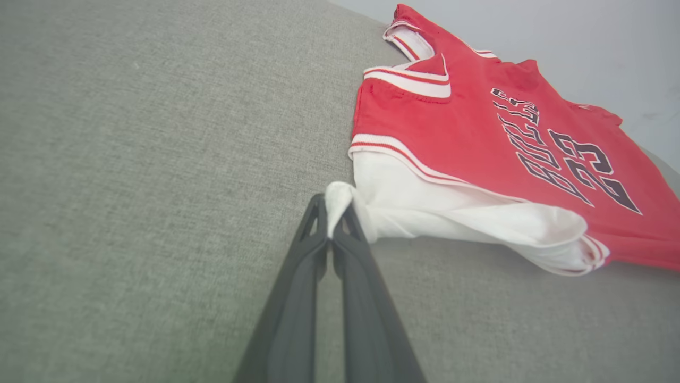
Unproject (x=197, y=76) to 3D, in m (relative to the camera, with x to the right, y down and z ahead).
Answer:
(-0.093, -0.069, 0.172)

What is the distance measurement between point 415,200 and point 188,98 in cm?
15.5

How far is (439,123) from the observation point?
0.729 feet

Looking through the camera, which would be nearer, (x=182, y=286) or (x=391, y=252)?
(x=182, y=286)

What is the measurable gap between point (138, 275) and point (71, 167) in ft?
0.211

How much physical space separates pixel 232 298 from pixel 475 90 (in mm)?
283

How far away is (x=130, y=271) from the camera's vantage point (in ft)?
0.343

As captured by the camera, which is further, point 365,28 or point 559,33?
point 559,33

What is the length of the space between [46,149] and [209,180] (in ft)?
0.252

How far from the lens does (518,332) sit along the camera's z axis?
0.146 meters

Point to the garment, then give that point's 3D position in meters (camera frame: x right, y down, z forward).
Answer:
[478,139], at (0.122, -0.036, 0.227)

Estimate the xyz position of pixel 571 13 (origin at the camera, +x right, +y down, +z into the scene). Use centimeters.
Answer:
(42.8, -30.7, 45.5)

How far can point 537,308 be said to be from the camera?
0.158 m

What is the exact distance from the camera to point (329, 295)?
0.406 ft

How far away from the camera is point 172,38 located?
18.8cm

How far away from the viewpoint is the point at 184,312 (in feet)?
0.340

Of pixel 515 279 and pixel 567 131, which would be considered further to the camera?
pixel 567 131

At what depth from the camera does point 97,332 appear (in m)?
0.092
